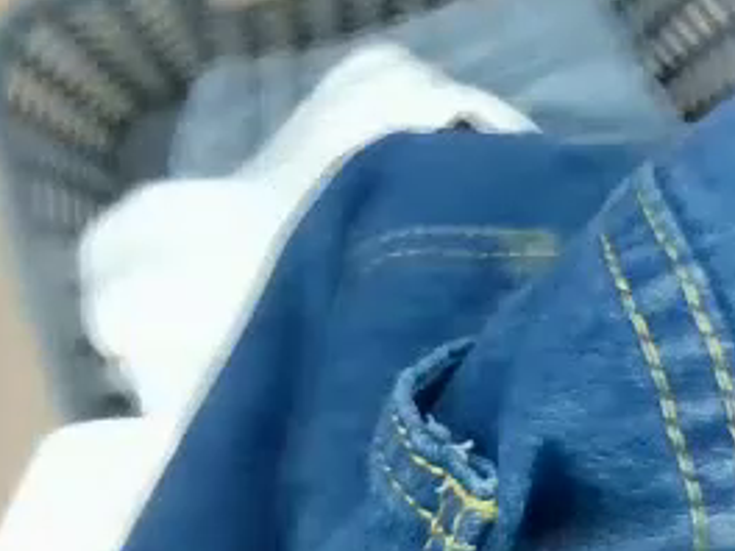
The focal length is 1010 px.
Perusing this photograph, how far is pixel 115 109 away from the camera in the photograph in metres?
0.366

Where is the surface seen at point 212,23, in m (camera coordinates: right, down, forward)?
(-0.052, -0.083, 0.325)

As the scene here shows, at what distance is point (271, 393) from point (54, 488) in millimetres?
71

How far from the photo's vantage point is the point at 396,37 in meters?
0.366

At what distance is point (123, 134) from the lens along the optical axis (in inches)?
15.06

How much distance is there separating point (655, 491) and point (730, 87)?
207 millimetres

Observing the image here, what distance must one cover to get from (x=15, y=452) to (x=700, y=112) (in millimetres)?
285

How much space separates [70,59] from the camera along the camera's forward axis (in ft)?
1.000

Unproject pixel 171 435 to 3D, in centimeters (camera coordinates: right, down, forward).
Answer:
(-5.0, 4.0, 25.2)

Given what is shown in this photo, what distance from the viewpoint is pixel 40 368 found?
1.259ft

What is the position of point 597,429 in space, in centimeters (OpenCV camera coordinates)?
(2.9, 2.0, 12.6)

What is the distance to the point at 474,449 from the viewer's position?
132 millimetres

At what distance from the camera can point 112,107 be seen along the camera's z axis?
0.363 m

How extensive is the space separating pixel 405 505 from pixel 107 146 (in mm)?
278

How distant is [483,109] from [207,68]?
10.4 centimetres

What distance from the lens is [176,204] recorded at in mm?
273

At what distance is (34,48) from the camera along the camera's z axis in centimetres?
28.4
